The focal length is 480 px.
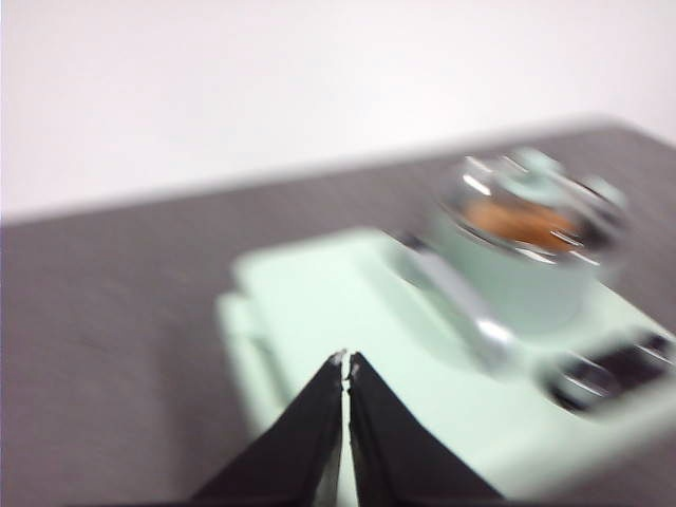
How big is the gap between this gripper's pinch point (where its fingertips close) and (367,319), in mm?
263

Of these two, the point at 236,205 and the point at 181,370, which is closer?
the point at 181,370

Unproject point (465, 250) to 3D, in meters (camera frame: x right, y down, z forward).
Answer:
(0.102, -0.003, 0.412)

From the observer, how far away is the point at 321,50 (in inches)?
27.24

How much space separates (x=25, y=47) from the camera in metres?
0.547

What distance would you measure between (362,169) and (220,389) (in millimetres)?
474

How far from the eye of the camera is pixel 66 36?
558mm

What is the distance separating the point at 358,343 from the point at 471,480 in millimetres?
294

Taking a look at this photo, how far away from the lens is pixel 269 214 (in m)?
0.675

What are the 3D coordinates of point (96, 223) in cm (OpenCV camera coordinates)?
(-33.2, -4.0, 64.1)

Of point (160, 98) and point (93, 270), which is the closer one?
point (93, 270)

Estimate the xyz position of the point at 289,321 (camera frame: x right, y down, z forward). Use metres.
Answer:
(-0.045, 0.054, 0.380)

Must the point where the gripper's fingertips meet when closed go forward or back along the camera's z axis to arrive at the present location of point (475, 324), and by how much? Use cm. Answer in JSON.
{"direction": "forward", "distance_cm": 22.3}

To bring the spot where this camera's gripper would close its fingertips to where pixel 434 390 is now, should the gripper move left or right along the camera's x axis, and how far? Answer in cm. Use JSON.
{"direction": "right", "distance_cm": 6.0}

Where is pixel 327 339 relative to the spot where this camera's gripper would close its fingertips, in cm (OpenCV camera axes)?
(-1.5, 3.6, 24.2)

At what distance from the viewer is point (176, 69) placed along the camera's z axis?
0.628 metres

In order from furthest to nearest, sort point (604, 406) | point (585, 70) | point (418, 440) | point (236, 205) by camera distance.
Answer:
point (585, 70) > point (236, 205) > point (604, 406) > point (418, 440)

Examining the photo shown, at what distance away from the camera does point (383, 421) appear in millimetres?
86

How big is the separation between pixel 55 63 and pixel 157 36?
12.3 cm

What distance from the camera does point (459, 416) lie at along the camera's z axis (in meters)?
0.312

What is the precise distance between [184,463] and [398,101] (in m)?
0.625

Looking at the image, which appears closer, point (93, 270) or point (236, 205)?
point (93, 270)

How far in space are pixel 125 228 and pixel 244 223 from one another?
0.154 metres

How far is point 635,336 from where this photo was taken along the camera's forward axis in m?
0.412

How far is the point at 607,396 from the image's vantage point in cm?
34.6

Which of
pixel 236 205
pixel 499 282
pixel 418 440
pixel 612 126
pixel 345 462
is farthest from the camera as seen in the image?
pixel 612 126

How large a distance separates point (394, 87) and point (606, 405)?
1.906ft
